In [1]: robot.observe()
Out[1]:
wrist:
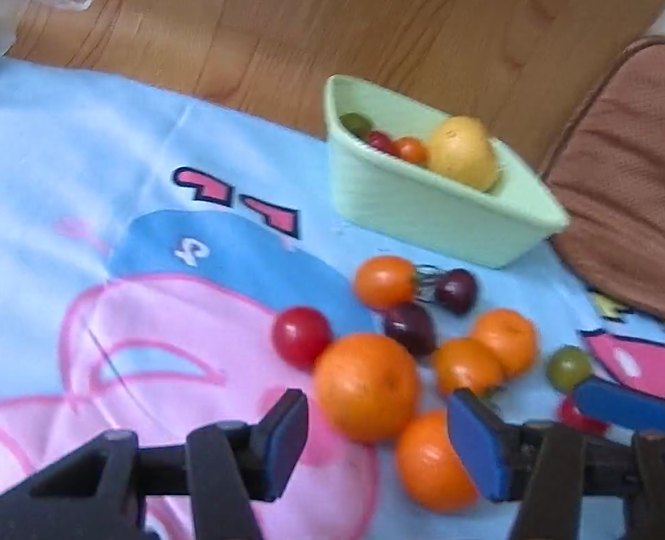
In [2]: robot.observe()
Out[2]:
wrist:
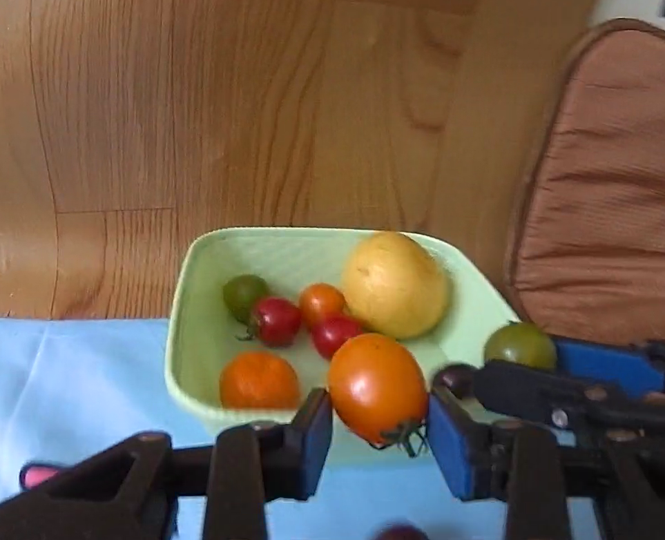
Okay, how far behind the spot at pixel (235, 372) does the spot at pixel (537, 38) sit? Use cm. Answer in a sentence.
From the camera, the spot at pixel (537, 38) is more distant than the spot at pixel (235, 372) by 6.1 cm.
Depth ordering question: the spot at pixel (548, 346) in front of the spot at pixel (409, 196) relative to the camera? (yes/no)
Yes.
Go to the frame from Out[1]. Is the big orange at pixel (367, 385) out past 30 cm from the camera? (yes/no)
No.
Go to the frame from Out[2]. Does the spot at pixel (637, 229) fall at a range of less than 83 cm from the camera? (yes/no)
Yes.
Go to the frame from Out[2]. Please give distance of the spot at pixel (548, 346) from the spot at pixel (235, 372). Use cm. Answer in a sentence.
The spot at pixel (548, 346) and the spot at pixel (235, 372) are 13.9 cm apart.
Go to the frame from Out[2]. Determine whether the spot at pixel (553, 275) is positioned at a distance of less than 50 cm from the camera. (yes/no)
Yes.
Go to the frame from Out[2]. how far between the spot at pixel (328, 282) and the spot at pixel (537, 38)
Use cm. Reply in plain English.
Straight-line distance, the spot at pixel (328, 282) to the spot at pixel (537, 38): 21.5 cm.
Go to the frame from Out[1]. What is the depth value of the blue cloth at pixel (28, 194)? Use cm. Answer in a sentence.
Looking through the camera, the blue cloth at pixel (28, 194) is about 22.5 cm away.
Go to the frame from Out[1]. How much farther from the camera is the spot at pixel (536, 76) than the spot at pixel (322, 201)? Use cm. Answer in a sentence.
The spot at pixel (536, 76) is farther from the camera than the spot at pixel (322, 201) by 10.3 cm.
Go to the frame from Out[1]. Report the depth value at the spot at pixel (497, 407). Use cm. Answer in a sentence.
The spot at pixel (497, 407) is at a depth of 22.8 cm.
